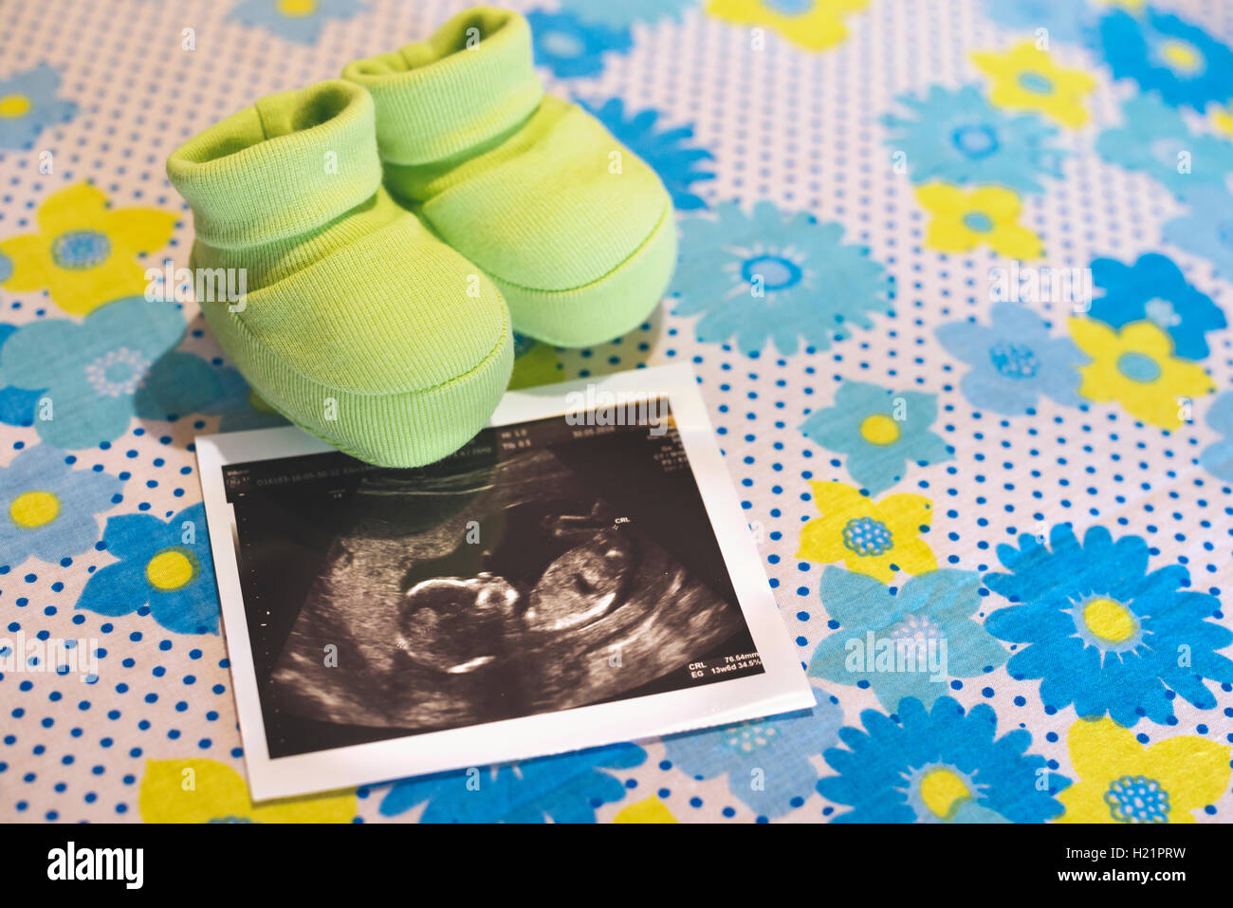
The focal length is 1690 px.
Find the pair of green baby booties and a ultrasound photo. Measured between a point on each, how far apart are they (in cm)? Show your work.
Pair of green baby booties: at (418, 237), depth ~ 35.8 cm
Ultrasound photo: at (481, 583), depth ~ 35.5 cm
Offset in the image plane ~ 7.4 cm
Depth offset = 35.8 - 35.5 = 0.3 cm
Distance = sqrt(offset in the image plane**2 + depth offset**2) = sqrt(7.4**2 + 0.3**2) = 7.4 cm
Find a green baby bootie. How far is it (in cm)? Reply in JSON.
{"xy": [340, 283], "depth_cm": 34.4}
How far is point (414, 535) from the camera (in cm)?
36.1
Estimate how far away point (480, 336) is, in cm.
34.7
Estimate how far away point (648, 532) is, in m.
0.366
